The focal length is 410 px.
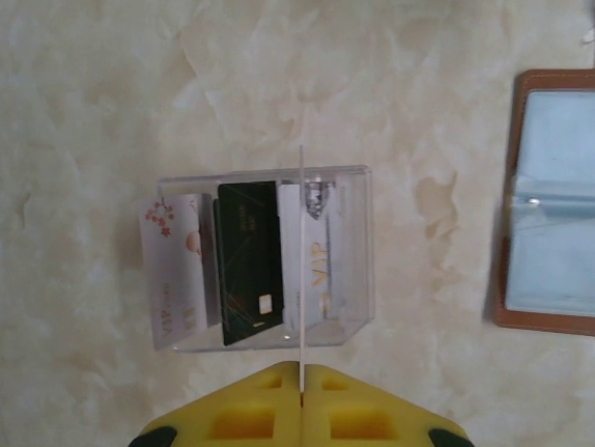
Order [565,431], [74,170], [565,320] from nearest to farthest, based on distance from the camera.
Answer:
[565,320], [565,431], [74,170]

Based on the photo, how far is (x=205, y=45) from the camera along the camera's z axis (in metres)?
0.277

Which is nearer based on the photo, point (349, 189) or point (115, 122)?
point (349, 189)

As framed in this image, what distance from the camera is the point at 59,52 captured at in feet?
0.974

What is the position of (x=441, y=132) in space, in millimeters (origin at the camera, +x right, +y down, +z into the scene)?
(91, -57, 258)

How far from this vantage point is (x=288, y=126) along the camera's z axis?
0.274 m

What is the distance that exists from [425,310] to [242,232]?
135 mm

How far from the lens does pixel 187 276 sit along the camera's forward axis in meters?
0.241

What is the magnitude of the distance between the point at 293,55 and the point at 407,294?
0.175m

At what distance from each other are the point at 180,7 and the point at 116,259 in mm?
185

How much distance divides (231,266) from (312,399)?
0.166 metres

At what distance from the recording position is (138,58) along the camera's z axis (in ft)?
0.941

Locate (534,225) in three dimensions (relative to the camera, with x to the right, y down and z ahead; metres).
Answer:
(0.142, 0.001, 0.243)

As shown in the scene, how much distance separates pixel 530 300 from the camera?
0.247 metres

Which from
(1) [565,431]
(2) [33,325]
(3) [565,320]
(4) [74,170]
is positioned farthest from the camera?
(2) [33,325]

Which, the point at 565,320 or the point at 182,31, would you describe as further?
the point at 182,31

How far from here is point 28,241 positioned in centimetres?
32.1

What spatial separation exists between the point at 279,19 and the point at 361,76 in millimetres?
65

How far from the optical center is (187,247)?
24.1 cm

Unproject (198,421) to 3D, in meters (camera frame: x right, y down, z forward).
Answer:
(-0.016, 0.032, 0.065)

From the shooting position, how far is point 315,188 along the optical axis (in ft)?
0.800

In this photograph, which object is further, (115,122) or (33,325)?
(33,325)

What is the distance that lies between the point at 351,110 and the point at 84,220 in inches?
8.44
